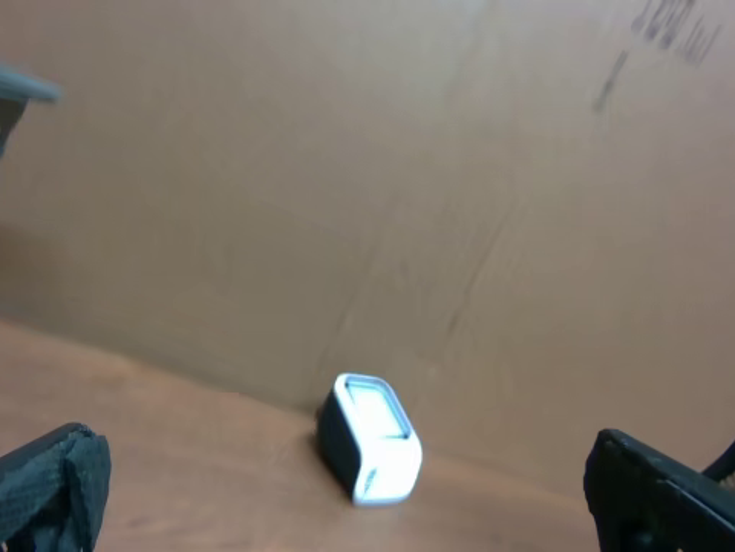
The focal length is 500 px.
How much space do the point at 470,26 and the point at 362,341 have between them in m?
0.41

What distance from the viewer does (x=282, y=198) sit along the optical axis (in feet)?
2.00

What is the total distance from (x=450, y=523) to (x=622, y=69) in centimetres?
59.5

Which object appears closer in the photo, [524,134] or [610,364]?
[524,134]

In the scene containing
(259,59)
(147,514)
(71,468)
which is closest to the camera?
(71,468)

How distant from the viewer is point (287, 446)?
1.875 ft

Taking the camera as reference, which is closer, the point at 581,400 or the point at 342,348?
the point at 342,348

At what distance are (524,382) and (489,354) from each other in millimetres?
73

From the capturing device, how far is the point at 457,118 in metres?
0.63

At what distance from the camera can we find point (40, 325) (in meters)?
0.59

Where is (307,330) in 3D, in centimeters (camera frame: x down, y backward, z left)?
(7.2, -65.4, 8.1)

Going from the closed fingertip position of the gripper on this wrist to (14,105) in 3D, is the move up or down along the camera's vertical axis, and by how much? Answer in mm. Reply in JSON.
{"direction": "up", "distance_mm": 153}

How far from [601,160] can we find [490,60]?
20.0 cm

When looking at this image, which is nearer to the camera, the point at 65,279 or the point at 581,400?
the point at 65,279

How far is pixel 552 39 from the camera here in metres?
0.62

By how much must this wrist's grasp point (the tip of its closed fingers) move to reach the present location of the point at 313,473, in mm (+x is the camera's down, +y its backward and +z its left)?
(183, -449, 54)

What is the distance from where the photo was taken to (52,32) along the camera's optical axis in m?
0.53

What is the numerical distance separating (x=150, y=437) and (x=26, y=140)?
0.37 meters

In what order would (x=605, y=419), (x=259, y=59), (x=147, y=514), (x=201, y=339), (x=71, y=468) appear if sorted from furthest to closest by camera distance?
(x=605, y=419) → (x=201, y=339) → (x=259, y=59) → (x=147, y=514) → (x=71, y=468)

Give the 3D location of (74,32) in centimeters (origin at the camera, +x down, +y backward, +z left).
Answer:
(-27.2, -53.3, 32.8)

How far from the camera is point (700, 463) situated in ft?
2.69

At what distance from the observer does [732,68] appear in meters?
0.68

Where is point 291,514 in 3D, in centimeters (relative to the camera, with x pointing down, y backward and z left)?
(22.6, -46.5, 7.2)

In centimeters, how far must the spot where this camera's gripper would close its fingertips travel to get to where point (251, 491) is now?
42.7

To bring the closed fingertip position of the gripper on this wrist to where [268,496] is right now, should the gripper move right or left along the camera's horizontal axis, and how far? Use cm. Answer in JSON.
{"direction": "left", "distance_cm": 8.9}

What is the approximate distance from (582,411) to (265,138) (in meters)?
0.60

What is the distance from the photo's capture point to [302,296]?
643 mm
